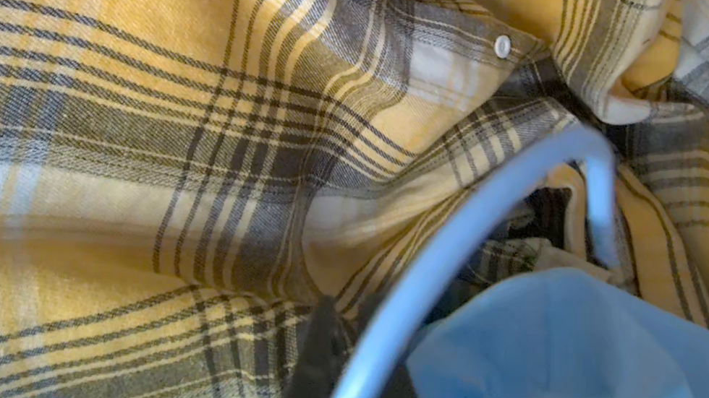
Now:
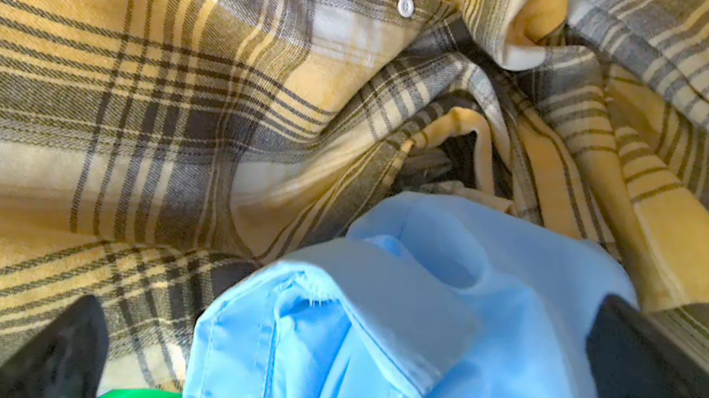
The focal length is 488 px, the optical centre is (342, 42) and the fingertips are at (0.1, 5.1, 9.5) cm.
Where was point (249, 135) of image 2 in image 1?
[328, 170]
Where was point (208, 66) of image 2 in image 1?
[298, 101]
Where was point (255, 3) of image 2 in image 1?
[356, 40]
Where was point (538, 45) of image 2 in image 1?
[638, 98]
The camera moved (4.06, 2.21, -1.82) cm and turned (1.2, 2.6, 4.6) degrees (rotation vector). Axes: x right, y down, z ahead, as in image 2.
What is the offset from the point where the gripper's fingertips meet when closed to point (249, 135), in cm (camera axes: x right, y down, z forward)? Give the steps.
Match in image 1: (328, 170)
Lens distortion: small
Corrected for the turn = (328, 170) rotated by (-1.2, -2.6, -4.6) degrees = (316, 183)
Shift in x = 316 - 249 = 67 px
Pixels from centre = 316 - 342 = -26 px
Depth = (focal length * move right - pixels from centre * move ahead) / shift = (488 * 4.06 - (-26) * (-1.82)) / 67 = (1981.28 - 47.32) / 67 = 1933.96 / 67 = 28.9 cm
Right of the camera ~ -5.5 cm
Down from the camera ~ 5.2 cm
Offset = (right, down, depth) - fingertips = (-5.5, 5.2, 28.9) - (0.1, 5.1, 9.5) = (-5.6, 0.1, 19.4) cm
If I closed now, would that point be between the fingertips? no
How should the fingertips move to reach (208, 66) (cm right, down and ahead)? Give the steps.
Match in image 1: (298, 101)
Lens distortion: small
Corrected for the turn = (298, 101) rotated by (-1.2, -2.6, -4.6) degrees = (281, 116)
Shift in x = 281 - 208 = 73 px
Pixels from centre = 281 - 342 = -61 px
Depth = (focal length * move right - pixels from centre * move ahead) / shift = (488 * 4.06 - (-61) * (-1.82)) / 73 = (1981.28 - 111.02) / 73 = 1870.26 / 73 = 25.6 cm
Right of the camera = (x - centre x) * depth / focal length = (208 - 342) * 25.6 / 488 = -7.0 cm
Down from the camera = (y - centre y) * depth / focal length = (66 - 42) * 25.6 / 488 = 1.3 cm
Offset = (right, down, depth) - fingertips = (-7.0, 1.3, 25.6) - (0.1, 5.1, 9.5) = (-7.1, -3.8, 16.1) cm
If I closed now, would that point be between the fingertips? no
